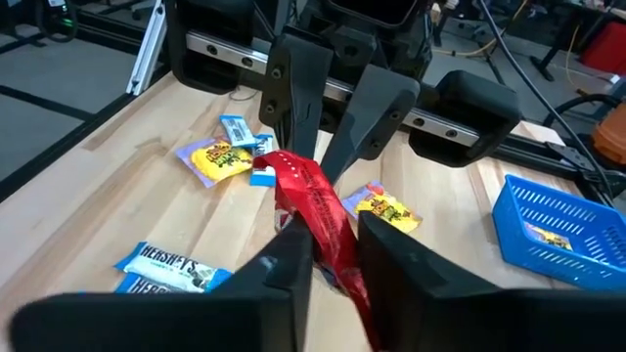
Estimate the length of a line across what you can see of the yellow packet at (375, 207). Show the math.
Actual span ≈ 7.8 cm
Edge pixels: (356, 191), (405, 232)
Apparent span = √((405 − 356)² + (232 − 191)²) = 64 px
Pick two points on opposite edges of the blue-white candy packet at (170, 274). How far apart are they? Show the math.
Actual span ≈ 2.8 cm
Edge pixels: (167, 285), (177, 254)
Apparent span = √((177 − 167)² + (285 − 254)²) = 33 px
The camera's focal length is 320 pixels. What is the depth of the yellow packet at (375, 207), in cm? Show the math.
Depth = focal length × actual span ÷ apparent span = 320 × 7.8 ÷ 64 = 39.0 cm
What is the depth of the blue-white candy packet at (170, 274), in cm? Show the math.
Depth = focal length × actual span ÷ apparent span = 320 × 2.8 ÷ 33 = 27.2 cm
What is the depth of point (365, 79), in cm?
14.8
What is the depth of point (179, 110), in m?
0.46
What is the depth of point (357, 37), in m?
0.16
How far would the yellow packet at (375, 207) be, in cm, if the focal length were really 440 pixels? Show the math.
Depth = focal length × actual span ÷ apparent span = 440 × 7.8 ÷ 64 = 53.6 cm
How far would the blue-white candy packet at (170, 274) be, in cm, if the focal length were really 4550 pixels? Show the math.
Depth = focal length × actual span ÷ apparent span = 4550 × 2.8 ÷ 33 = 386.1 cm
